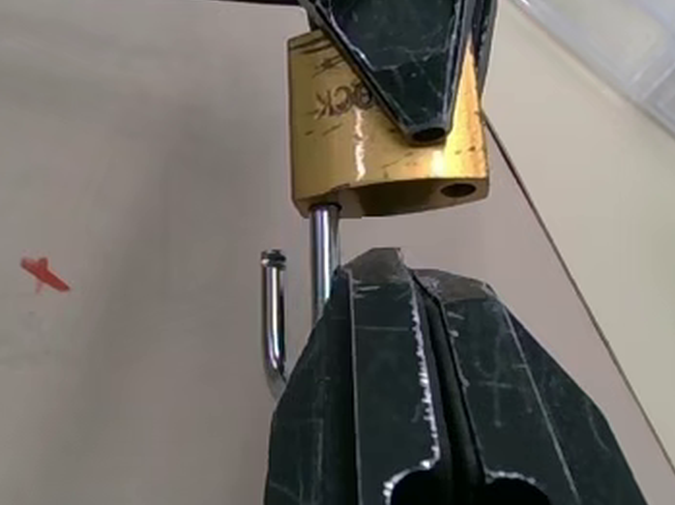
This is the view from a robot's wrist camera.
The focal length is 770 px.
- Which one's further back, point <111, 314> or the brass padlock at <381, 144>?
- Point <111, 314>.
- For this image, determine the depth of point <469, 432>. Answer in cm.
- 6.5 cm.
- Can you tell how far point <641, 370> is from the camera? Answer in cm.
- 32.9 cm.
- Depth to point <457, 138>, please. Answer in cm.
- 10.3 cm.
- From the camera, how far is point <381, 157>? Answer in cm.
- 10.4 cm.
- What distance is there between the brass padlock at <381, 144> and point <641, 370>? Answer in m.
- 0.266 m.
